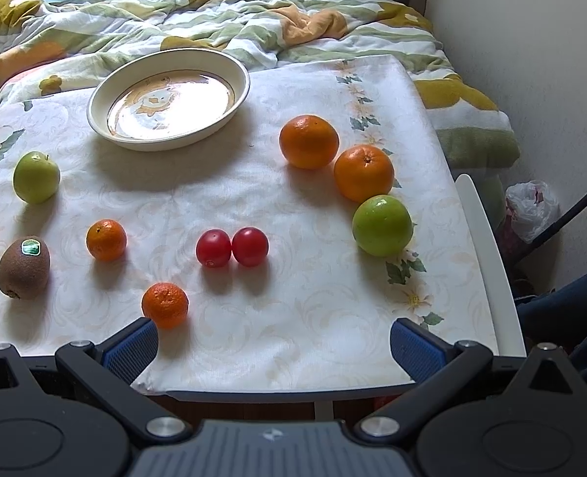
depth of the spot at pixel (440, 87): 62.3 centimeters
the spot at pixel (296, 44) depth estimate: 85.7 centimeters
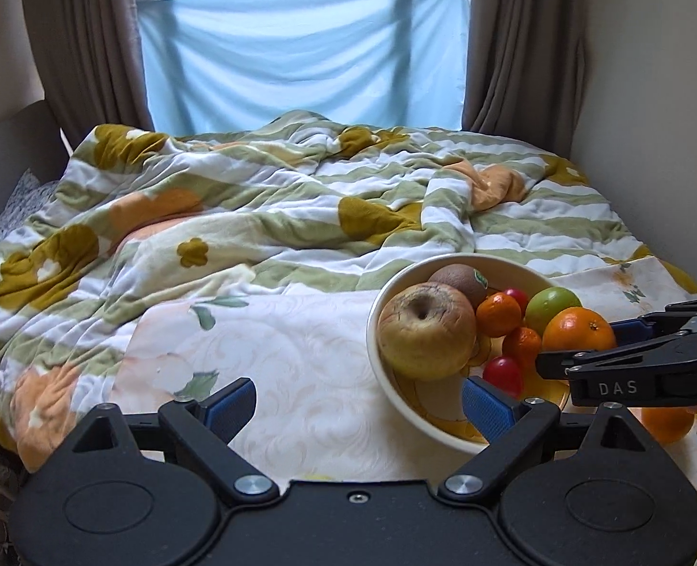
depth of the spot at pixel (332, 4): 102.6 centimeters
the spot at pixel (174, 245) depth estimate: 63.8 centimeters
